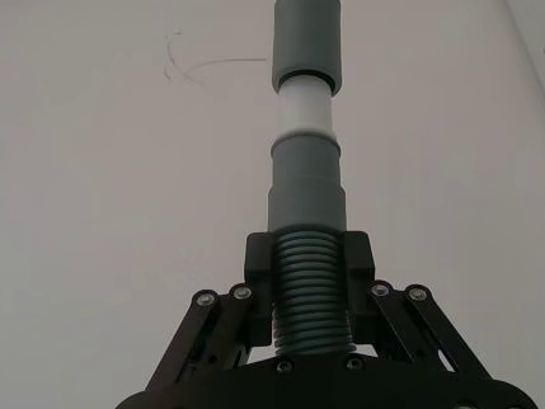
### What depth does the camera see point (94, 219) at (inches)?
16.6 in

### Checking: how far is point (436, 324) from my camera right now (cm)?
12.4 cm

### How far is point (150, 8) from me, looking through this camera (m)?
0.532 m

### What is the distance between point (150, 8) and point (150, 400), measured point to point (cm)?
51.0 cm

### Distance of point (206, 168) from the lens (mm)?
431 mm

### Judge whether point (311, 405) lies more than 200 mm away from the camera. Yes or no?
no

